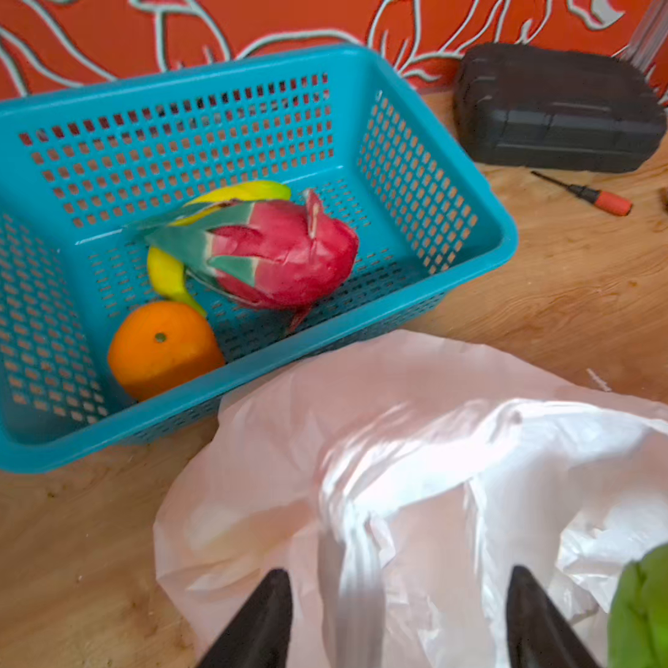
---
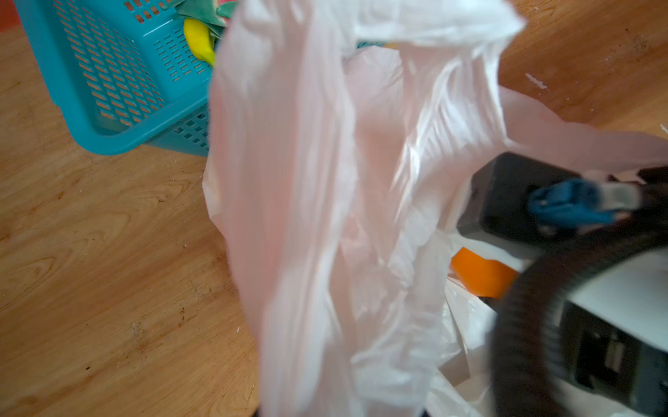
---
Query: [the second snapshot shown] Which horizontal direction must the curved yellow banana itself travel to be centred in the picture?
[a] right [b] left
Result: a
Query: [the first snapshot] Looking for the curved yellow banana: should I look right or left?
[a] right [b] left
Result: b
